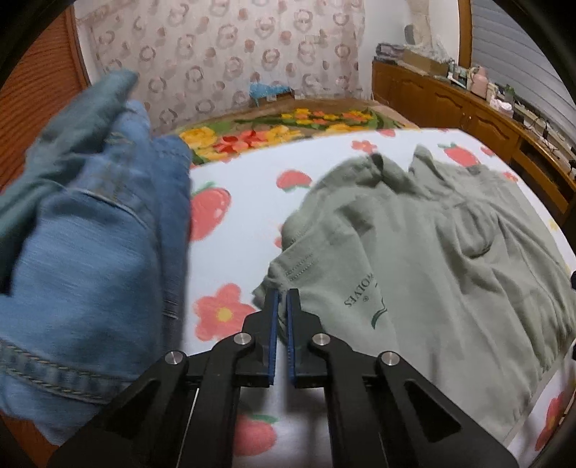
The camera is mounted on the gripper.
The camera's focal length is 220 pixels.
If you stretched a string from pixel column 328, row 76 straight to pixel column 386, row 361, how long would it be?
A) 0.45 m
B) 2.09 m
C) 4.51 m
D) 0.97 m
B

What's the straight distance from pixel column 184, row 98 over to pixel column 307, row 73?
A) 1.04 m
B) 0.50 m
A

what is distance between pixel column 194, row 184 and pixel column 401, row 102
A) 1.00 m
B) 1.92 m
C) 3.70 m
B

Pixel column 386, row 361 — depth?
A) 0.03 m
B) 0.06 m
B

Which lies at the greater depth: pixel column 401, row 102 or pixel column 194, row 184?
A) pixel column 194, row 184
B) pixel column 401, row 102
B

